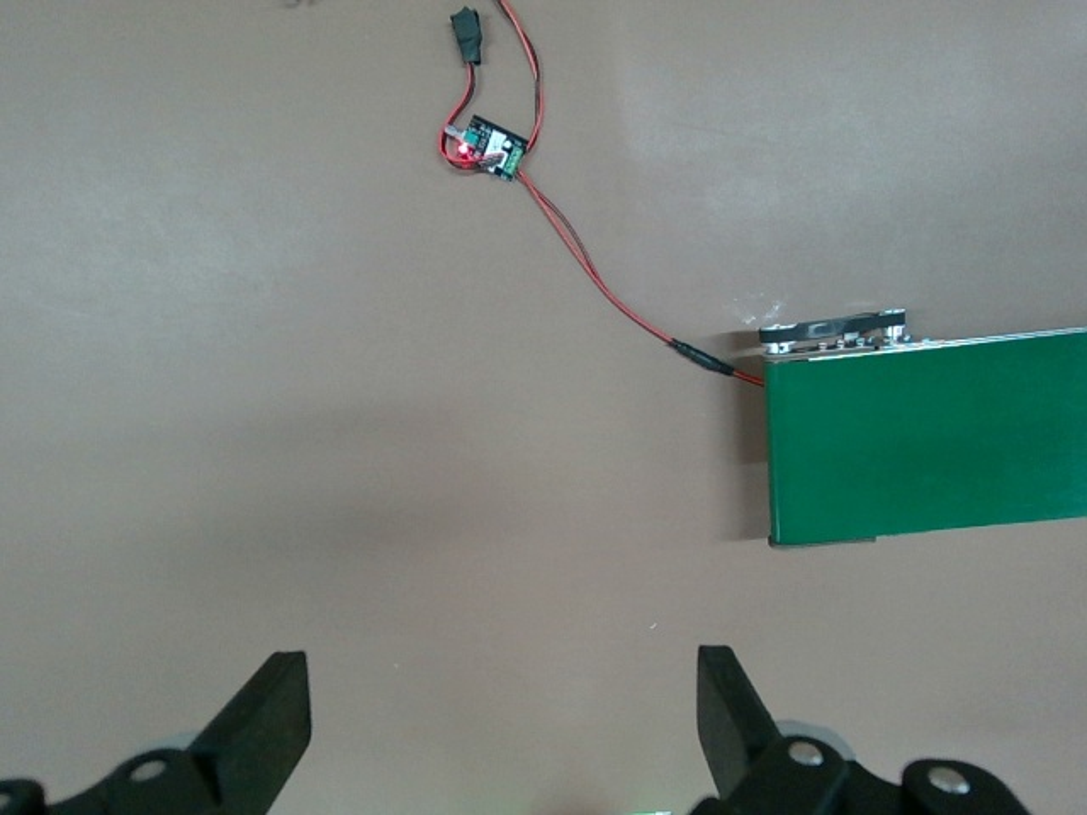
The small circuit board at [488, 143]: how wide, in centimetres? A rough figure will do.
About 3 centimeters
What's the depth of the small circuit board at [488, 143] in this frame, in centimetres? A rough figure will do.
About 52 centimeters
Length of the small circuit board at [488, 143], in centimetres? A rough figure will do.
About 5 centimeters
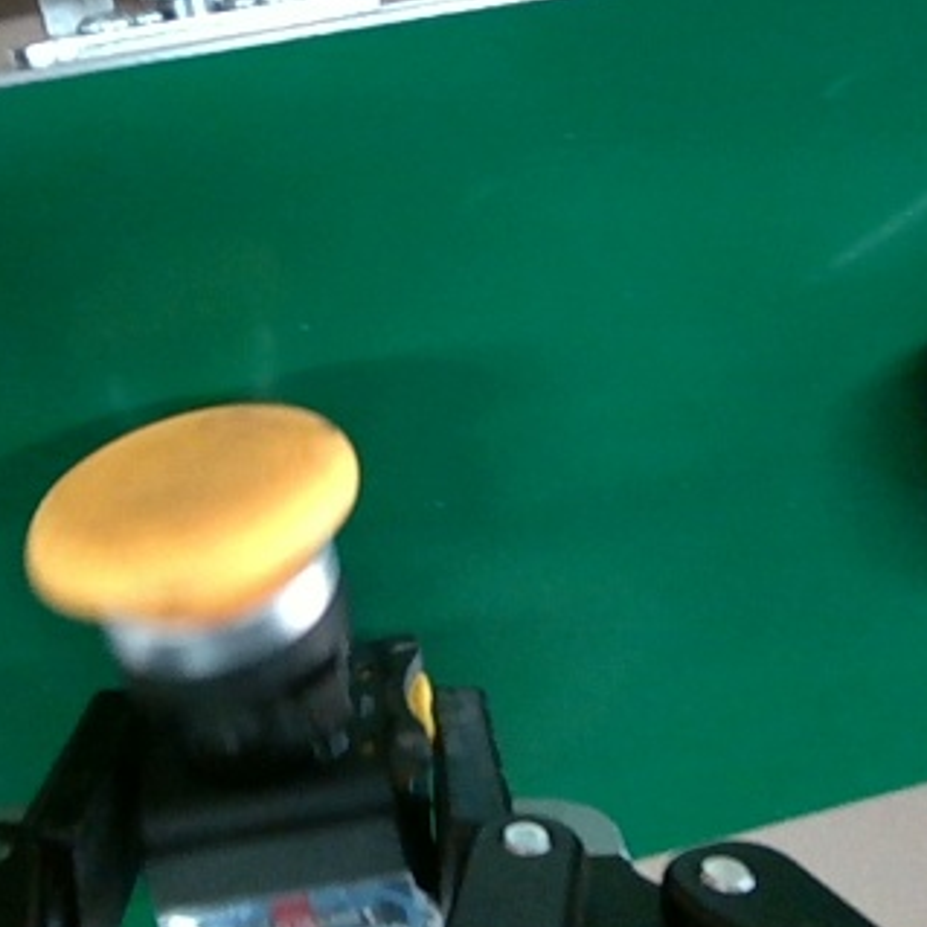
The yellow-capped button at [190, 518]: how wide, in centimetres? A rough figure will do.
About 4 centimeters
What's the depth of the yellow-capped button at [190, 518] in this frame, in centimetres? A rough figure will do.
About 14 centimeters
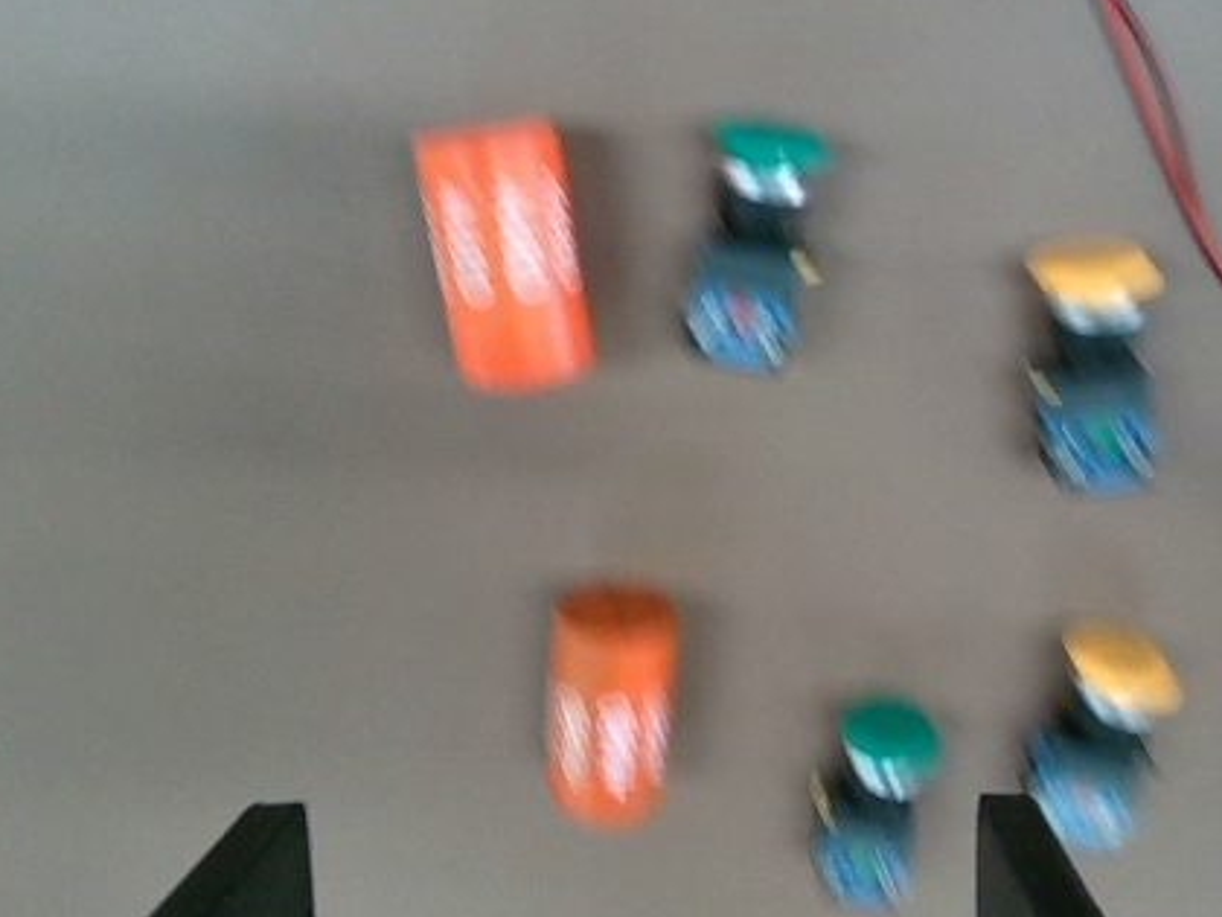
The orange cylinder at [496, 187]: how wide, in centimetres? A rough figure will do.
About 4 centimeters
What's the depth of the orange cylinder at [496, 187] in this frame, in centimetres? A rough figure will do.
About 35 centimeters
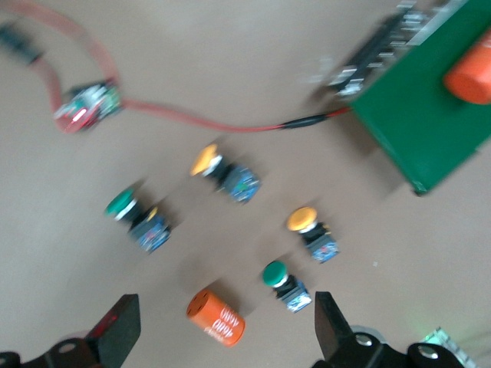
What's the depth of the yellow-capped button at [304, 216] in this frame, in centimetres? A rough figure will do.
About 39 centimeters
